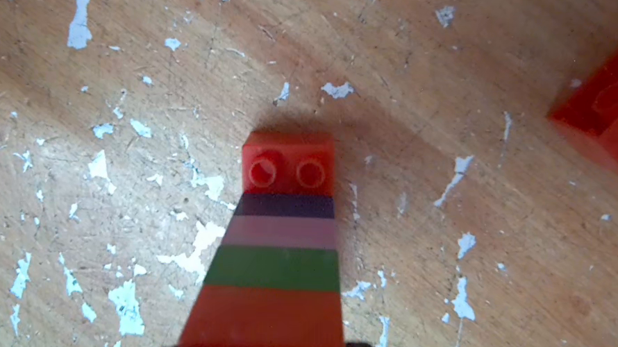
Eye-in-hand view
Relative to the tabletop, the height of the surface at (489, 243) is 0.0 centimeters.
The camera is 15.9 centimeters above the tabletop.
